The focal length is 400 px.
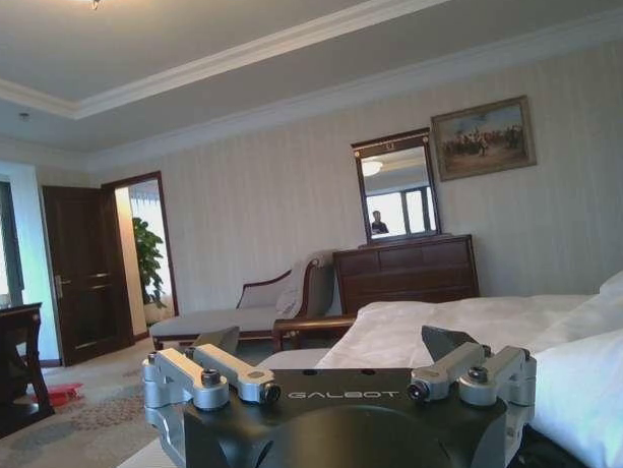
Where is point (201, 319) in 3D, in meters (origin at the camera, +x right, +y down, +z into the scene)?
(-1.058, 0.828, 3.826)

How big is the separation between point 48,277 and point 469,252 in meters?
4.268

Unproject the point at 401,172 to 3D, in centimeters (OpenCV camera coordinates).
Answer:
(84.7, -57.5, 377.0)

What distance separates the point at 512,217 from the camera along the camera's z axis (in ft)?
11.481

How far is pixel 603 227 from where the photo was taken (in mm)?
3279

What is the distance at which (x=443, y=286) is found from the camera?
3.252m

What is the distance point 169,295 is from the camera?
5.329 metres

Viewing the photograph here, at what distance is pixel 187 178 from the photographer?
15.025 feet

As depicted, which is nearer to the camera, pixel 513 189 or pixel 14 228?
pixel 513 189

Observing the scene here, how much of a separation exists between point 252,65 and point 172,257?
244.2cm

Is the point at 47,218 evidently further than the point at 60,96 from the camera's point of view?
Yes

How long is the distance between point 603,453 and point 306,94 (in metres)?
3.977

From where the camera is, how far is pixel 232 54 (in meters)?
3.244

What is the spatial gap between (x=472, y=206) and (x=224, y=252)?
8.519 ft

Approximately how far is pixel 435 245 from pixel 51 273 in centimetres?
396.3

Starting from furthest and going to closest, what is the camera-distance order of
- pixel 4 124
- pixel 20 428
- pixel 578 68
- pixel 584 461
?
1. pixel 4 124
2. pixel 578 68
3. pixel 20 428
4. pixel 584 461

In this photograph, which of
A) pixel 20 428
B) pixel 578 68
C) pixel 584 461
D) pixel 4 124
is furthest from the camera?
pixel 4 124

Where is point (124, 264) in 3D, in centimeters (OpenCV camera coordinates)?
(-236.9, 38.1, 502.9)

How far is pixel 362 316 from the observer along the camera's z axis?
1.754 m

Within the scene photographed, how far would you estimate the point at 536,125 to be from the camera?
3430mm

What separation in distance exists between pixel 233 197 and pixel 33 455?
2825 millimetres

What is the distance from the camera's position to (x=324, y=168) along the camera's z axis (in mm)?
4050
